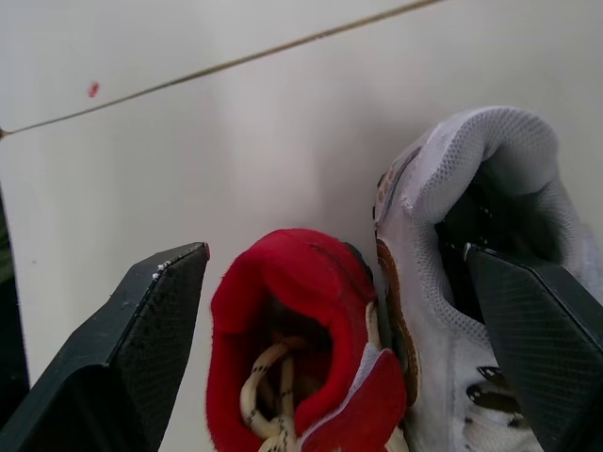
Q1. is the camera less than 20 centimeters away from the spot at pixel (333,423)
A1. yes

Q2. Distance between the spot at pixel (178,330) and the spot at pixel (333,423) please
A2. roughly 4.6 centimeters

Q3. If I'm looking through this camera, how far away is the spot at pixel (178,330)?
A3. roughly 7.7 centimeters

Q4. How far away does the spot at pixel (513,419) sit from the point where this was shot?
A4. roughly 8.9 centimeters

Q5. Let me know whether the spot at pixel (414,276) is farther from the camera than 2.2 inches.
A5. yes

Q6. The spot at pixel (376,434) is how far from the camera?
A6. roughly 9.9 centimeters

